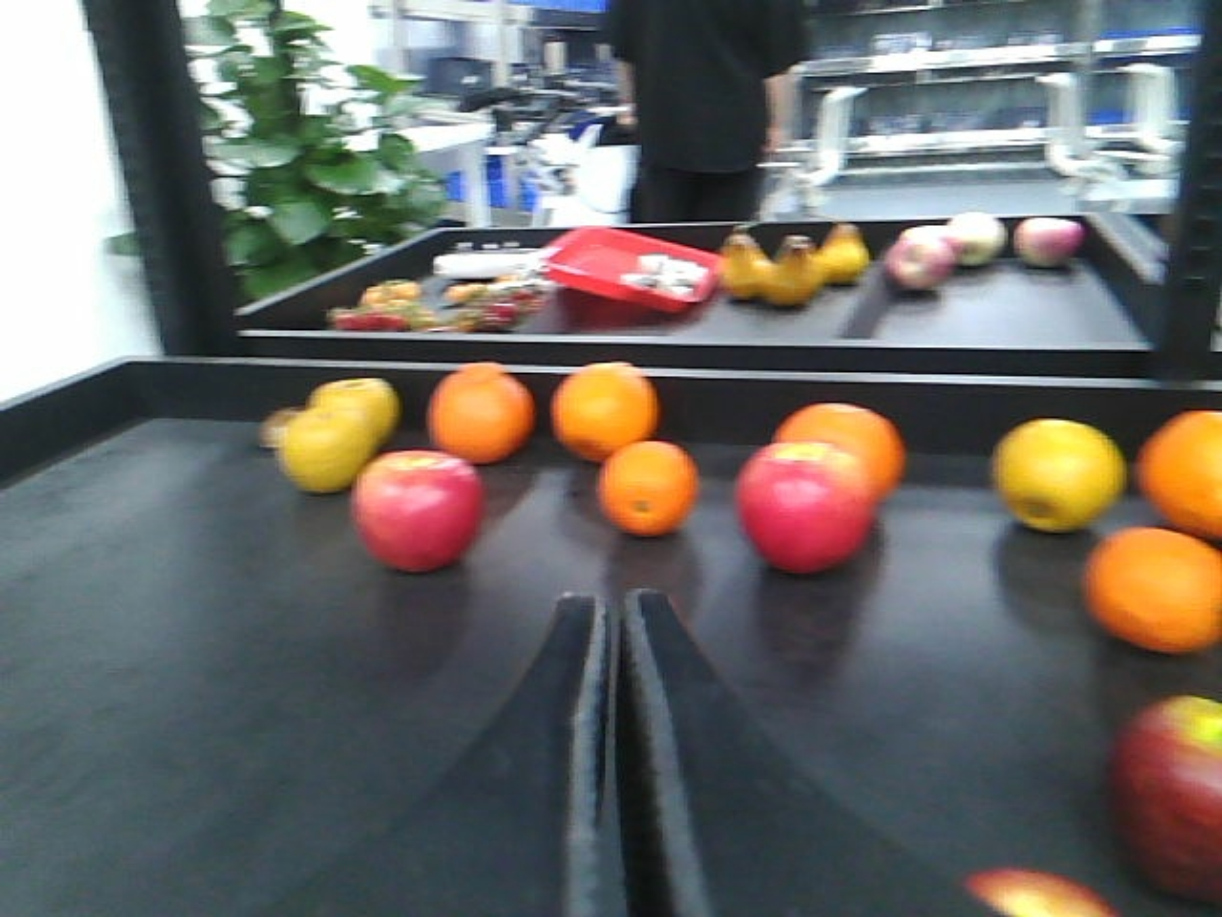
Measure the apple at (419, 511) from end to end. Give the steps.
True size ≈ 9.5 cm
Opposite edges: (352, 511), (482, 511)
Apparent size = 482 − 352 = 130 px
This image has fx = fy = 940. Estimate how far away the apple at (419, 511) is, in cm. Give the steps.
Depth = focal length × true size / apparent size = 940 × 9.5 / 130 = 68.7 cm
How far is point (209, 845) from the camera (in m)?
0.477
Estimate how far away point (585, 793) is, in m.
0.078
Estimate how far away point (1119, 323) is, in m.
1.196
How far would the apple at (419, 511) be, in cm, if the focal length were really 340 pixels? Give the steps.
Depth = focal length × true size / apparent size = 340 × 9.5 / 130 = 24.8 cm
